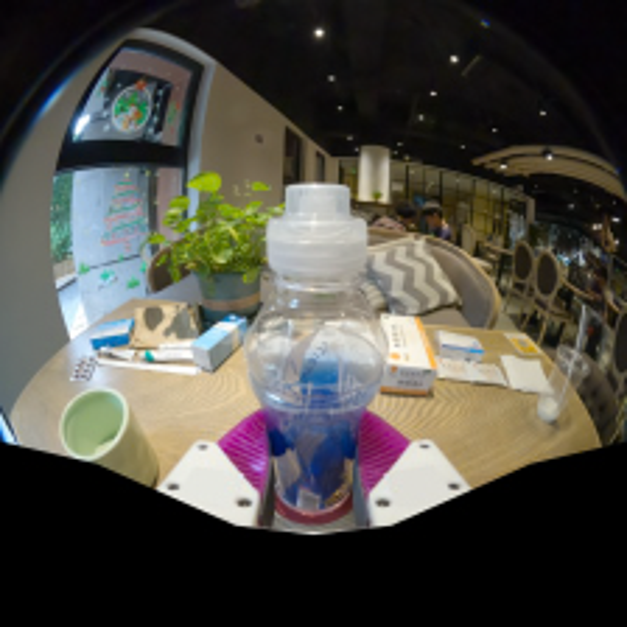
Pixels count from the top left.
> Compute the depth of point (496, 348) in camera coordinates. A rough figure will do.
I'd say 430 mm.
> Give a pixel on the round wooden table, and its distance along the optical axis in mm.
(197, 407), 274 mm
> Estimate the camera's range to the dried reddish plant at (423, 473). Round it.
I can't tell, because I don't see any dried reddish plant.
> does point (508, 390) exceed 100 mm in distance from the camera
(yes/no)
yes
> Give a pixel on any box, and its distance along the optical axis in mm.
(163, 340), 391 mm
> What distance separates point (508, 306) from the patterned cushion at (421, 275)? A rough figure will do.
roughly 2915 mm
